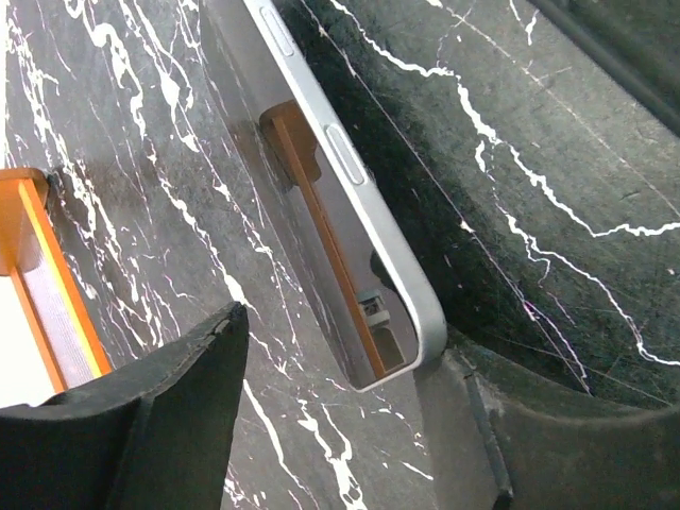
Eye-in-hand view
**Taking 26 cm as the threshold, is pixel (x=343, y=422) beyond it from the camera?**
No.

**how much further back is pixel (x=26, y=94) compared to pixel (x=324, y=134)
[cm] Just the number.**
29.2

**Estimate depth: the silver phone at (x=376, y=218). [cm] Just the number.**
10.5

